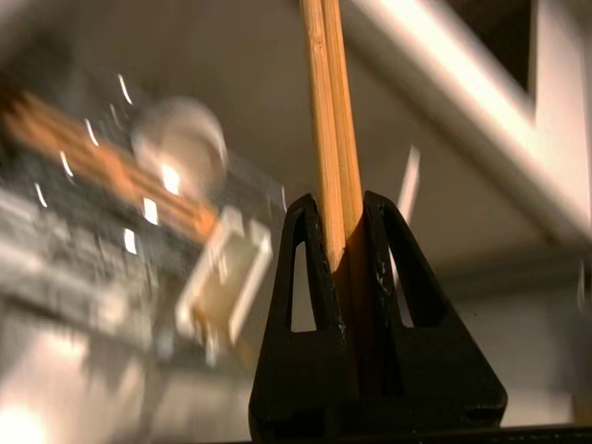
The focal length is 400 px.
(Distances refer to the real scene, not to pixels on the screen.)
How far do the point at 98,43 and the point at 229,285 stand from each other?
14.22 inches

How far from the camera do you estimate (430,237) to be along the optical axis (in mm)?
732

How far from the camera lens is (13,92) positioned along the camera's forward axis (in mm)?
513

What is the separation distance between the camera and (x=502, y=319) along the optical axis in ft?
2.49

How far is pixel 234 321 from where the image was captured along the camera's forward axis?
1.755ft

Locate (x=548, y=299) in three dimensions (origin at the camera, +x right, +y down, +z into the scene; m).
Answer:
(0.437, 0.134, 0.677)

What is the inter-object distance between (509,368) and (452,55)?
748 millimetres

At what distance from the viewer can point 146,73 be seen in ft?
1.94

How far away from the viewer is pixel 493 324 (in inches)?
30.87

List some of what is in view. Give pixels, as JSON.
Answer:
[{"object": "chopsticks", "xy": [334, 123]}]

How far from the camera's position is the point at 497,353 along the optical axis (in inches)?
34.01

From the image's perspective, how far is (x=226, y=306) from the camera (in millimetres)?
539

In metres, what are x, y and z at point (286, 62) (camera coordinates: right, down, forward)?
(-0.011, -0.192, 0.496)
